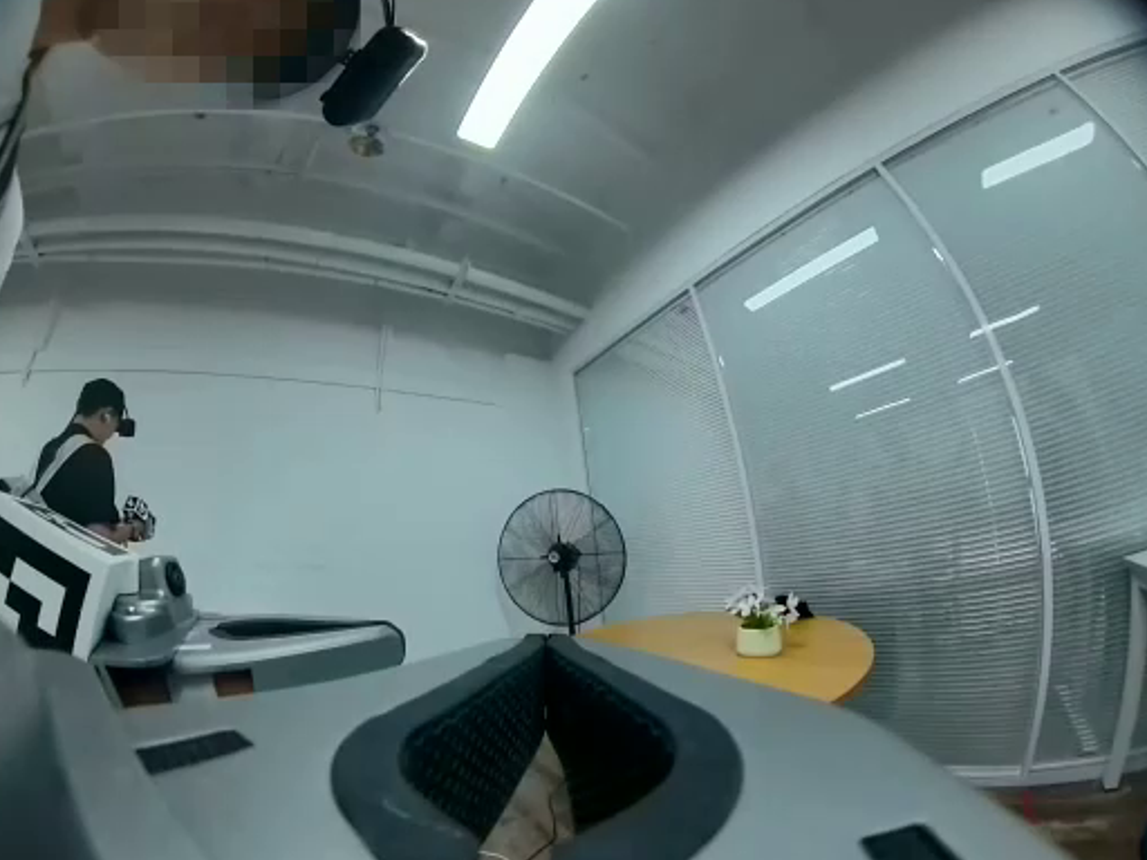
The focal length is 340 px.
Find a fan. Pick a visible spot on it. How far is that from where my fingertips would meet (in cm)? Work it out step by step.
Where the fingertips would meet: pixel (522, 626), depth ≈ 10.7 cm
Fan: pixel (563, 545), depth ≈ 194.0 cm
Ahead = object depth − fingertip depth = 194.0 − 10.7 = 183.3 cm
Right of the fingertips ≈ 12.2 cm
Down from the fingertips ≈ 40.3 cm
Distance = √(ahead² + right² + down²) = √(183.3² + 12.2² + 40.3²) = 188.1 cm
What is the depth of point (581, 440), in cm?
243.4
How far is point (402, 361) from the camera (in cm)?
214.1
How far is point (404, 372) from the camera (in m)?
2.130
